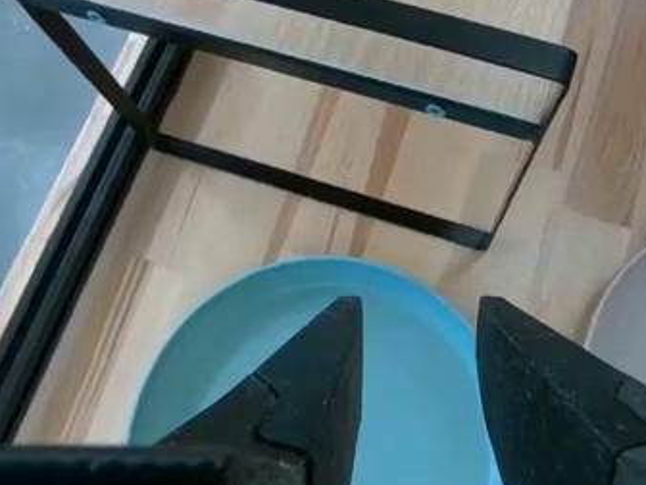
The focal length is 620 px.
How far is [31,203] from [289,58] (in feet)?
4.202

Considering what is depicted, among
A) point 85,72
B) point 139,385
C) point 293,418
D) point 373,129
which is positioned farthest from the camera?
point 373,129

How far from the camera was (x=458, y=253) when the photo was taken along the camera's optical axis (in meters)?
0.336

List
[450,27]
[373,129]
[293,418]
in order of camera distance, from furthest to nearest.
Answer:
[373,129] > [450,27] > [293,418]

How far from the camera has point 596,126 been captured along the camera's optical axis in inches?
13.63

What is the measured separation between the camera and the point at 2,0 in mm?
1496

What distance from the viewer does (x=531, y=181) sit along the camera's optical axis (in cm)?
34.2

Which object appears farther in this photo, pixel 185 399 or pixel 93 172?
pixel 93 172

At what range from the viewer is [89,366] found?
0.342 m

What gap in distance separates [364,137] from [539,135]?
0.569 feet

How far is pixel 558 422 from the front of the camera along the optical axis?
7.0cm

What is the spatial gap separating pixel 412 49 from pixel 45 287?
9.48 inches

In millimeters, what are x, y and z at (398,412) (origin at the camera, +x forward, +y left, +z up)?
(315, -39, -85)

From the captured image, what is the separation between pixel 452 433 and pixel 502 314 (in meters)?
0.232

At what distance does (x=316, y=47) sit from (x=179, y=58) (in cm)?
19.6

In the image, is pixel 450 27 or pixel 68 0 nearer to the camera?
pixel 450 27

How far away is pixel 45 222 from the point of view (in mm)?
355

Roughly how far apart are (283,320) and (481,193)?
0.424 feet

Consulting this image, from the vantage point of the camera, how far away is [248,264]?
0.347m

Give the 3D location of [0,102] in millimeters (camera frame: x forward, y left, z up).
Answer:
(1418, 711, 310)

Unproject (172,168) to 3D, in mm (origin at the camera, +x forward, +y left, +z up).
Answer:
(369, 87, 43)

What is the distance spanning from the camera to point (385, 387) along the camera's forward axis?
0.319 meters

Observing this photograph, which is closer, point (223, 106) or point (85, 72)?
point (85, 72)
